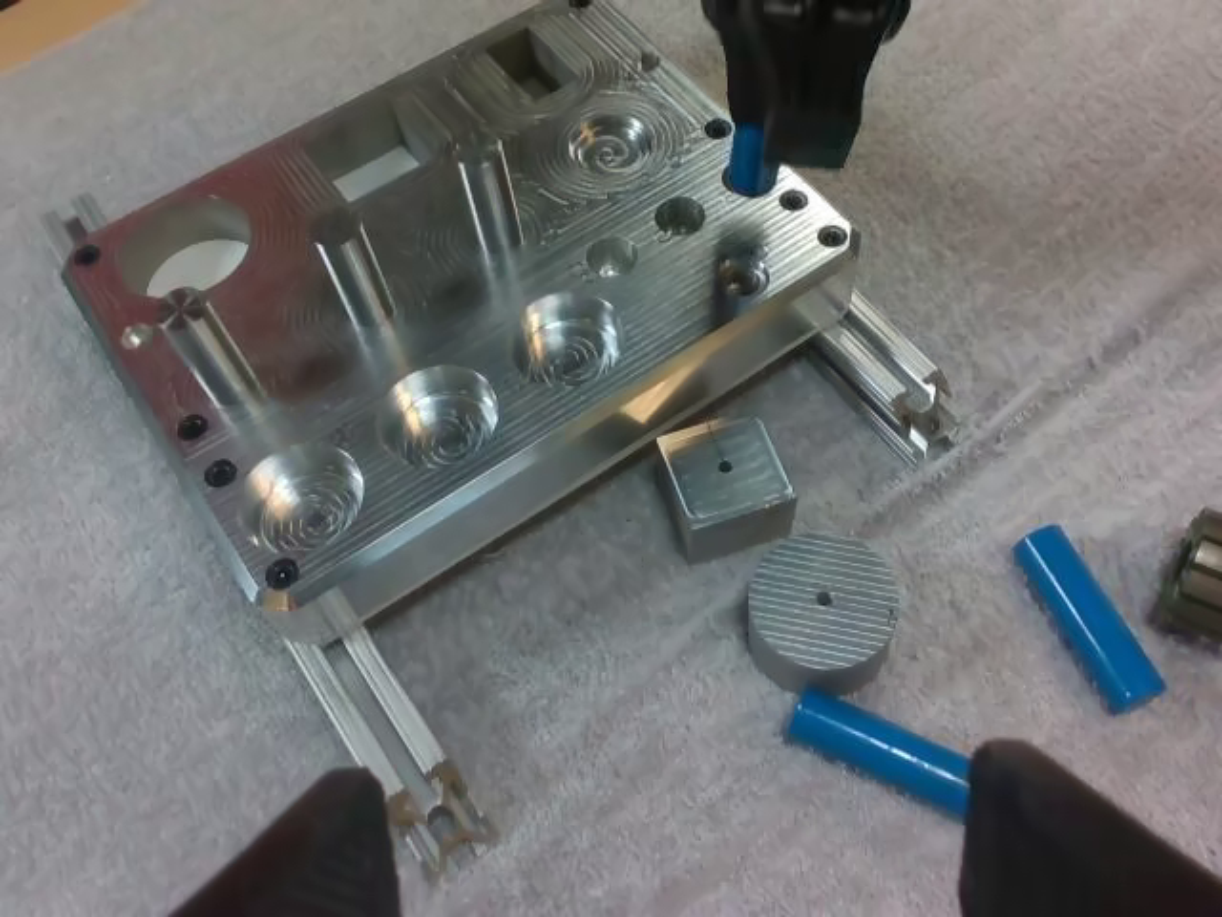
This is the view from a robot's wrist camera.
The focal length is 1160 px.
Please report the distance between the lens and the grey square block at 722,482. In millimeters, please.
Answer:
It's 404 millimeters away.
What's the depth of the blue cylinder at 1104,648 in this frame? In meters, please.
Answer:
0.381 meters or so.
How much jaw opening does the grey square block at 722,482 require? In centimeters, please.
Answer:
Close to 4.1 centimeters.
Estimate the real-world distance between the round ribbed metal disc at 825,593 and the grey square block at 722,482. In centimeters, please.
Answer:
My estimate is 5.3 centimeters.
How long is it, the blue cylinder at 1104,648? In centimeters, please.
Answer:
6.4 centimeters.
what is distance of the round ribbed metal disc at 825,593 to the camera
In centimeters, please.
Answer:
Its depth is about 38.2 centimeters.
